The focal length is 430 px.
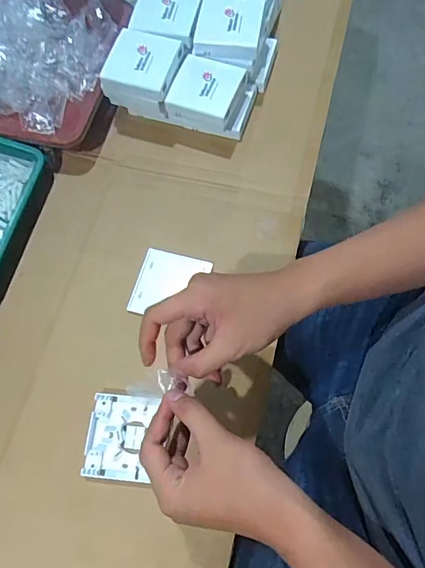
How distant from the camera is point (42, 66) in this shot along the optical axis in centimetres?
62.1

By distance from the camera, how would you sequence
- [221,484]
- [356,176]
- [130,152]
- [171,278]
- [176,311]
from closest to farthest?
[221,484], [176,311], [171,278], [130,152], [356,176]

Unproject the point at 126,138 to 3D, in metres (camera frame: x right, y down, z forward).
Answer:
(-0.122, -0.207, 0.615)

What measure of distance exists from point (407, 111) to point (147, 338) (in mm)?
1357

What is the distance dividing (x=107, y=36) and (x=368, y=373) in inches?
23.23

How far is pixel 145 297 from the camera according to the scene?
0.531 meters

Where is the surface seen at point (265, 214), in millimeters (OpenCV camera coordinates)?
(71, -93, 573)

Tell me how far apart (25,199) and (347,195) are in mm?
1144

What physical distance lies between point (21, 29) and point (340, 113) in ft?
3.329

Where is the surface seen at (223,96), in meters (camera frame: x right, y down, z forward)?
(0.014, -0.241, 0.556)

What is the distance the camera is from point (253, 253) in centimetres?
54.8

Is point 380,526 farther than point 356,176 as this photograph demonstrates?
No

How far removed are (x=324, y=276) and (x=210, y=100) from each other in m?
0.306

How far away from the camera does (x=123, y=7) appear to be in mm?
627

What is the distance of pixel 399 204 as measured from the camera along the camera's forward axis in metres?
1.375

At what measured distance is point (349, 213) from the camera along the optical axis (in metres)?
1.361

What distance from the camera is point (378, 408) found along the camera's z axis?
0.349m

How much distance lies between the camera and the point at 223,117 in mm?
549

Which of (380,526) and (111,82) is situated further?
(111,82)

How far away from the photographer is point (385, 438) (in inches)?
13.39

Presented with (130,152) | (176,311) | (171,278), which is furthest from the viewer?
(130,152)

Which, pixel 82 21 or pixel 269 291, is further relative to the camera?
pixel 82 21

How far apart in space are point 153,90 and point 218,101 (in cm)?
8.3
